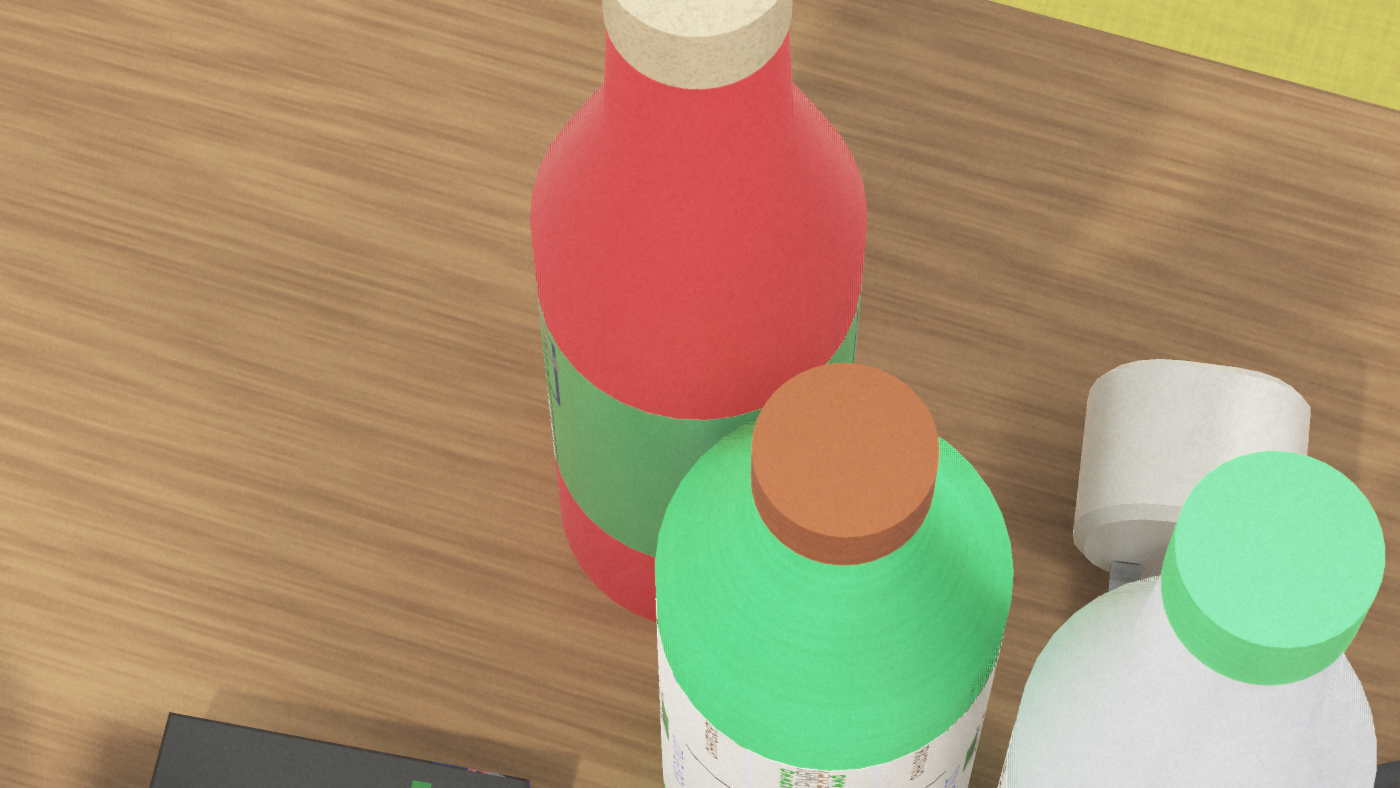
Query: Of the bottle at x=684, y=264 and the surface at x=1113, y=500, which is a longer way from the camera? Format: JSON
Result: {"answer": "surface at x=1113, y=500"}
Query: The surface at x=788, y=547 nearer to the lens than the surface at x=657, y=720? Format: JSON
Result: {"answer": true}
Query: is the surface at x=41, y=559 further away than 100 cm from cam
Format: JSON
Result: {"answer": false}
